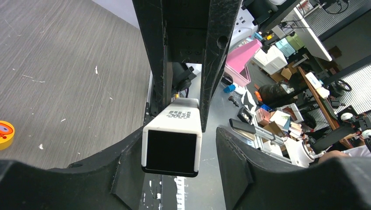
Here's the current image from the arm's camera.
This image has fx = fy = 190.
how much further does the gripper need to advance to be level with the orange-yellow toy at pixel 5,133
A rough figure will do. Roughly 3 inches ahead of the tips.
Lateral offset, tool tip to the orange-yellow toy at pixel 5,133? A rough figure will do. Close to 11 inches to the left.
